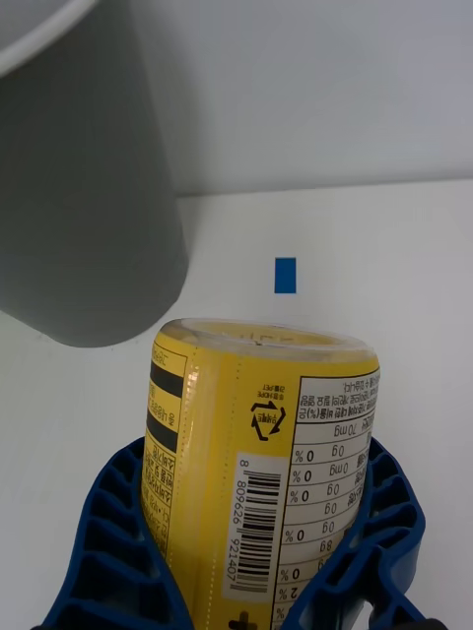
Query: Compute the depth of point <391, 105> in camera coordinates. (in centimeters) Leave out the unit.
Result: 30.8
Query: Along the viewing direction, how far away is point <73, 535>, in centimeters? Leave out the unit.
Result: 27.2
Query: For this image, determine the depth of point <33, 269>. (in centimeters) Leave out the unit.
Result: 20.8
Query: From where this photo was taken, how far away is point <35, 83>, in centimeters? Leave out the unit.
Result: 13.4
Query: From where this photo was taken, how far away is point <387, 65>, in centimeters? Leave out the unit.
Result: 28.0
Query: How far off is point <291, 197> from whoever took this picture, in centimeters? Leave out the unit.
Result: 39.2
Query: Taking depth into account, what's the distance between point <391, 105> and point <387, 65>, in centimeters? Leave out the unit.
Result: 3.5
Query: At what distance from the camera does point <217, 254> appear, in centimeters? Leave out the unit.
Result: 37.1
